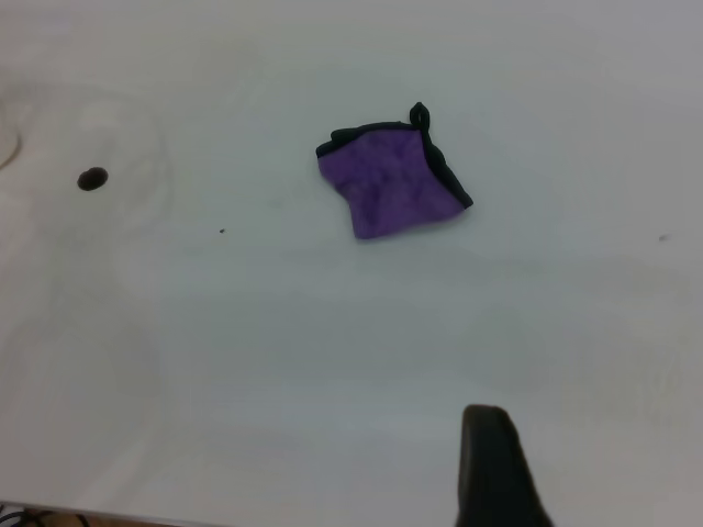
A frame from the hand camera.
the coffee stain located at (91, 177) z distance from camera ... 63.8 centimeters
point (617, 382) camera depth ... 48.7 centimeters
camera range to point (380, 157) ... 61.0 centimeters
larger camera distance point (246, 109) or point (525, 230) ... Point (246, 109)
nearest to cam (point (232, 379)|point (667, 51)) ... Point (232, 379)
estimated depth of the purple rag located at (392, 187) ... 59.2 centimeters
